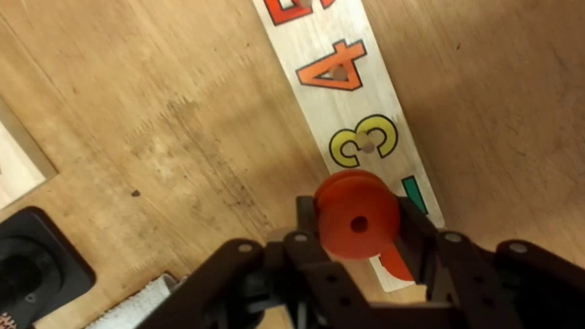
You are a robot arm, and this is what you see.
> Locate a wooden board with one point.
354,102
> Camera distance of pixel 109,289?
28.5 centimetres.
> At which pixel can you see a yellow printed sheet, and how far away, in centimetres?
Yellow printed sheet not visible.
